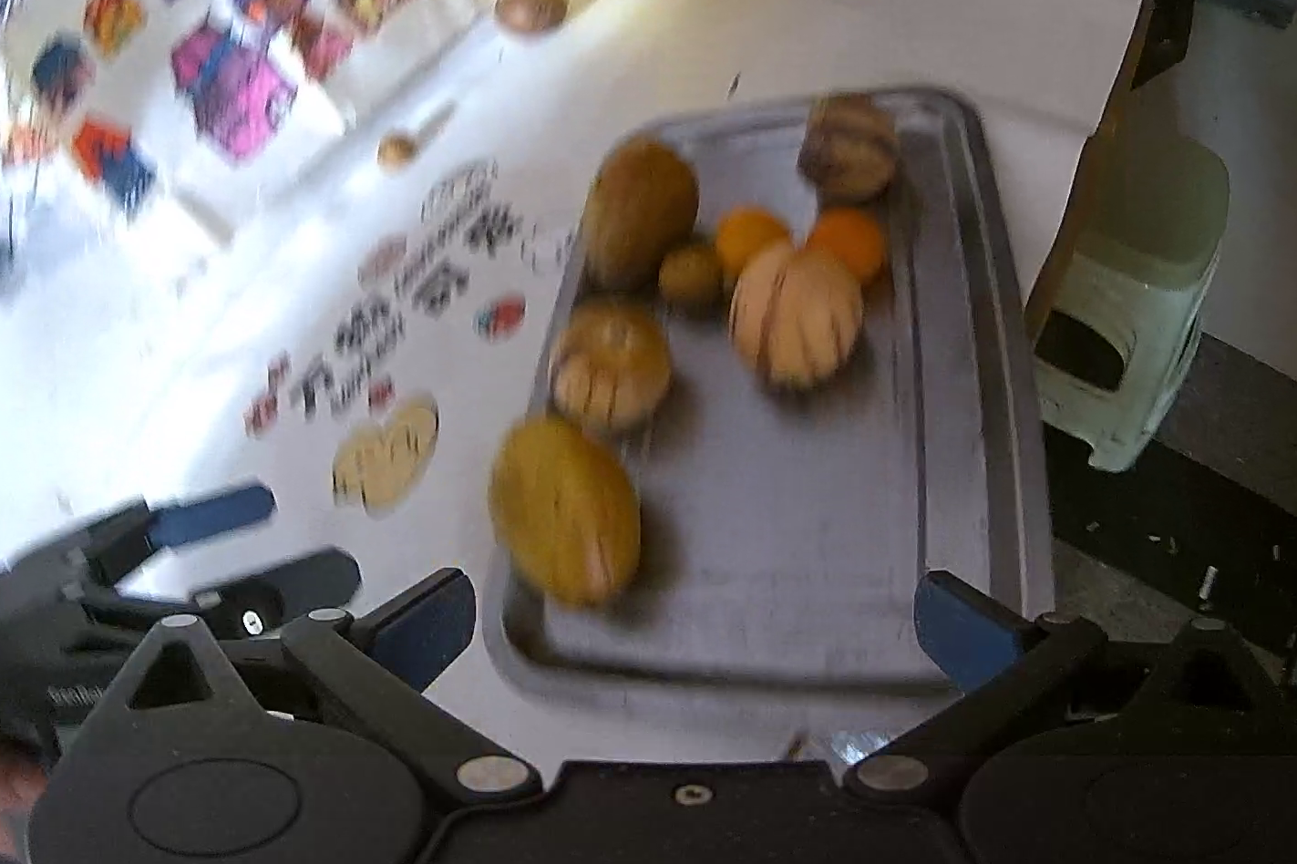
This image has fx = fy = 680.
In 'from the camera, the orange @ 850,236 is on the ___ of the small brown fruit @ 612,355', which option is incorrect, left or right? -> left
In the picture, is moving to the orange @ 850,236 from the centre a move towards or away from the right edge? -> towards
